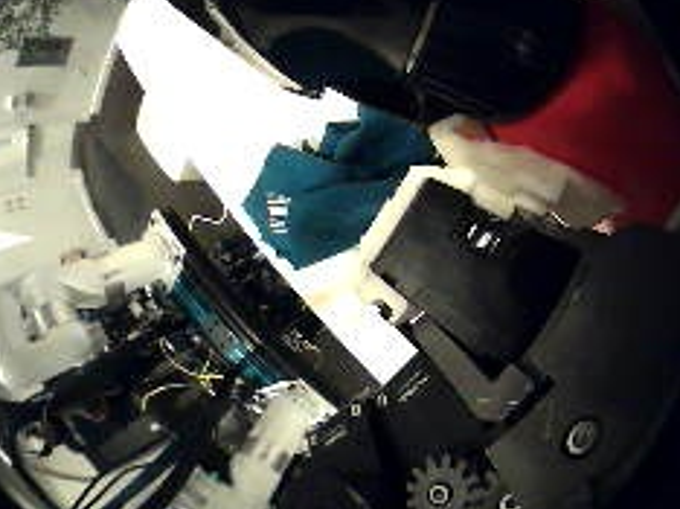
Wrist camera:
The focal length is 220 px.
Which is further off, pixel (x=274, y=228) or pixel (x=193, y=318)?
pixel (x=193, y=318)
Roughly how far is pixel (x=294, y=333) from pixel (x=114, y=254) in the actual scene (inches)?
15.9 in
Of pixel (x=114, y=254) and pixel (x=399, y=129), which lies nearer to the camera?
pixel (x=399, y=129)
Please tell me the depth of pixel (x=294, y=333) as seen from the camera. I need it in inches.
17.1 in
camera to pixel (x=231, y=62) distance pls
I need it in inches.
11.4 in
